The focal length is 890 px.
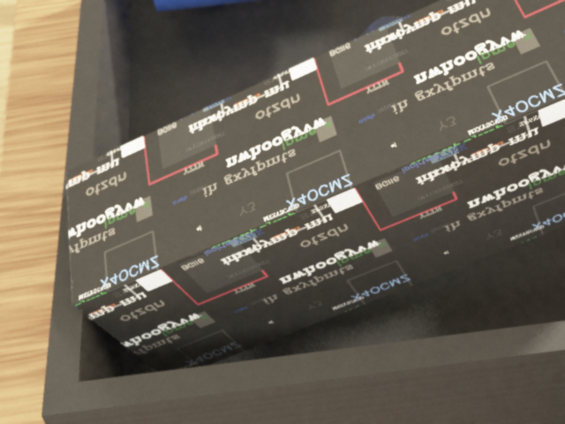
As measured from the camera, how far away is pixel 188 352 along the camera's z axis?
349 millimetres

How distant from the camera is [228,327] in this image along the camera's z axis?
340 millimetres

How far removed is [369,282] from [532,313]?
9.6 cm

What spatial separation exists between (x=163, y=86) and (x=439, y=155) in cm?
26.8

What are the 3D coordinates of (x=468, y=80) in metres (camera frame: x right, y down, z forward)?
(0.061, -0.043, 0.292)

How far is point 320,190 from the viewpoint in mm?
293

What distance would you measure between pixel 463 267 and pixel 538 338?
117mm

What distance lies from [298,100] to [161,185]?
5.9 cm

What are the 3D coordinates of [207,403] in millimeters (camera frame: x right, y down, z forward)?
(-25, 62, 289)

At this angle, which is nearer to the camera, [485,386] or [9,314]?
[485,386]

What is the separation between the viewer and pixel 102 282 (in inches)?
12.21

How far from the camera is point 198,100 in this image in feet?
1.661

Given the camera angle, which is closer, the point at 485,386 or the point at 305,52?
the point at 485,386

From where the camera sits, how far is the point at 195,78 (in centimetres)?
52.1

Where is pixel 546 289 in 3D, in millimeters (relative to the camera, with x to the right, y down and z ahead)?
(118, 35, 397)

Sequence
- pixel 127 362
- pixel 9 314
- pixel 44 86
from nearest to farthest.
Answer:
pixel 127 362 → pixel 9 314 → pixel 44 86

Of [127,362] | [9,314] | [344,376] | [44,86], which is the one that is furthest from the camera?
[44,86]

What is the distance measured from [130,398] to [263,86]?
123 mm

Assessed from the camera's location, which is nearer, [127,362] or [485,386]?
[485,386]

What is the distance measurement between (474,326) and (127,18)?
11.69 inches

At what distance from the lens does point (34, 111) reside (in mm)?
513

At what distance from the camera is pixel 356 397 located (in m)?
0.296

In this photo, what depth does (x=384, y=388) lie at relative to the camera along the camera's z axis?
0.294 metres
